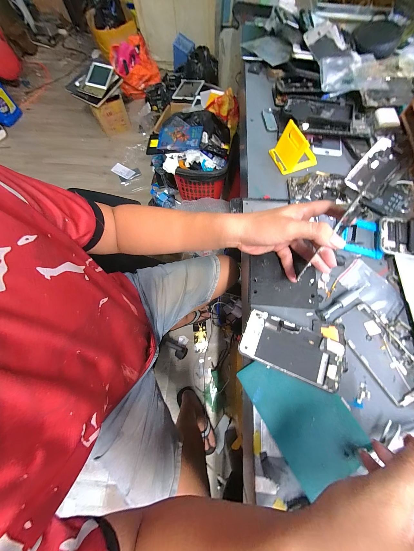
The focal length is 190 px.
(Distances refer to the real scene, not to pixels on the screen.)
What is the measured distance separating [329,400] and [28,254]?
0.400 m

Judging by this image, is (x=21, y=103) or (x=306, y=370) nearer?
(x=306, y=370)

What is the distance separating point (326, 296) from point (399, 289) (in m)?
0.123

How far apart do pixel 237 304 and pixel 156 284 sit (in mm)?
358

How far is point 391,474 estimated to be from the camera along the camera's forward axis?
150mm

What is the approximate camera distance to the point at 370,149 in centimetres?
38.7

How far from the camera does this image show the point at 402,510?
0.443 ft

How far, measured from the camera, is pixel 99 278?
0.973 ft

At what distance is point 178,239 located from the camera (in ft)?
1.029

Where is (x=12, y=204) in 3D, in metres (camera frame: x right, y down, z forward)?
(-0.194, -0.071, 0.189)

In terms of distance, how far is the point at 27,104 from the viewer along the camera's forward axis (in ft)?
5.065

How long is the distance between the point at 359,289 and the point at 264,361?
19.8 centimetres

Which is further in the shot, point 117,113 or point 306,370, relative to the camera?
point 117,113

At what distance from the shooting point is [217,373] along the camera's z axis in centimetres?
91.4

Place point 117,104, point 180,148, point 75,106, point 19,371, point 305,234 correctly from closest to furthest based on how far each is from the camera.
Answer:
point 19,371 < point 305,234 < point 180,148 < point 117,104 < point 75,106

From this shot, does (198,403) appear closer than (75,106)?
Yes

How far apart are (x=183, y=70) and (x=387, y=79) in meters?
1.558

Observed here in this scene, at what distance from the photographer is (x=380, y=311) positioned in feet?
1.013

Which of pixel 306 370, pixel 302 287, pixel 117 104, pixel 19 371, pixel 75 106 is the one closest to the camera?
pixel 19 371

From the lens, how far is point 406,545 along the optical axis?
12.6 centimetres

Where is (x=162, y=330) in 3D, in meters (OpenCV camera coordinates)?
(-0.138, 0.168, 0.585)

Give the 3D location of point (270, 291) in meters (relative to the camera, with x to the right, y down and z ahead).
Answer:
(0.103, 0.026, 0.311)

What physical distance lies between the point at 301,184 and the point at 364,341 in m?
0.306
